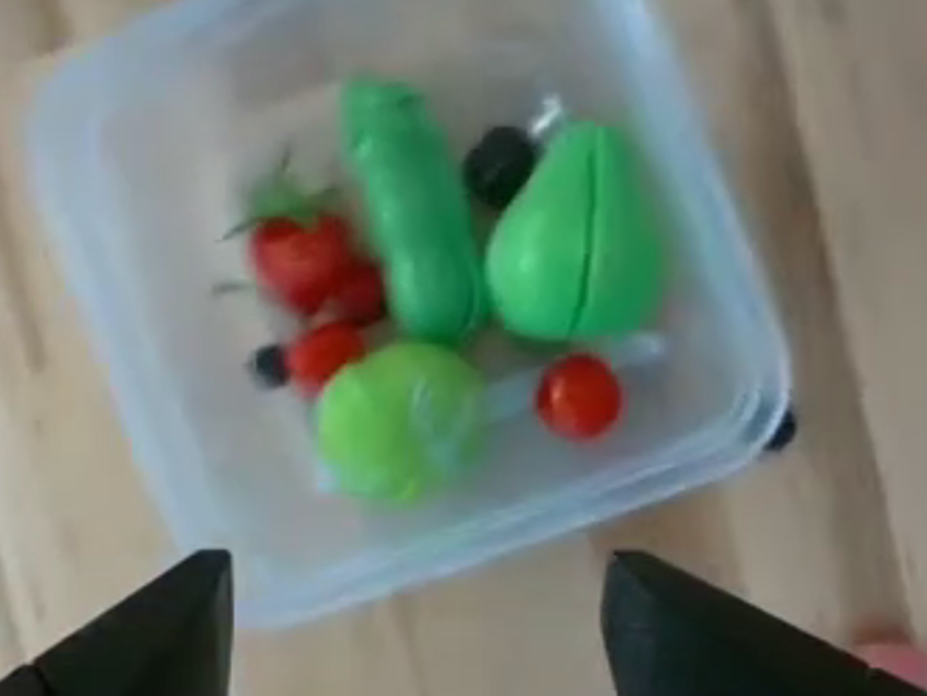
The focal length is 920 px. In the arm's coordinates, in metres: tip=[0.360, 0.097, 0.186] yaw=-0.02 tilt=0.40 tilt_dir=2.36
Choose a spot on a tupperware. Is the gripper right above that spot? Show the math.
Tupperware: at (294, 528)
Going straight down, the gripper lands at: (564, 455)
Error right in the picture ≈ -0.092 m
Error up in the picture ≈ -0.028 m
Picture right, in the arm's axes = (cos(yaw), sin(yaw)) = (cos(-0.02), sin(-0.02)) = (1.000, -0.020)
Picture up, in the arm's axes = (-sin(yaw), cos(yaw)) = (0.020, 1.000)
Move = error right * picture right + error up * picture up = -0.092 * (1.000, -0.020) + (-0.028) * (0.020, 1.000) = (-0.093, -0.026) m
New position = tip + move = (0.360, 0.097) + (-0.093, -0.026) = (0.267, 0.071) m
Distance to move = sqrt((-0.093)^2 + (-0.026)^2) = 0.097 m
Lined up (within 0.02 m)? 0.097 >= 0.02, so no
